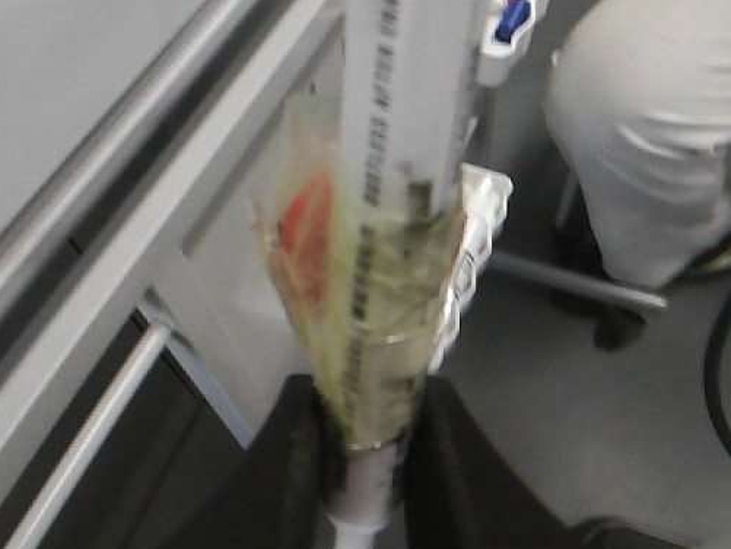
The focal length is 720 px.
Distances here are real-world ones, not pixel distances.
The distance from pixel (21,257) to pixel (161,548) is 6.5 inches.
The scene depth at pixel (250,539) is 2.8 inches.
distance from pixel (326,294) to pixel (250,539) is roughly 1.3 inches
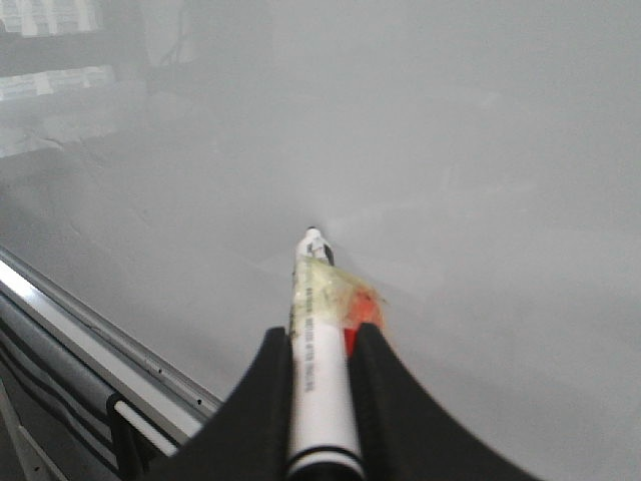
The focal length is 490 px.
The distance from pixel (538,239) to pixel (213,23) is 6.5 inches.
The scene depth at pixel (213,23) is 8.7 inches.
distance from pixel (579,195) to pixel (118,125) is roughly 10.1 inches
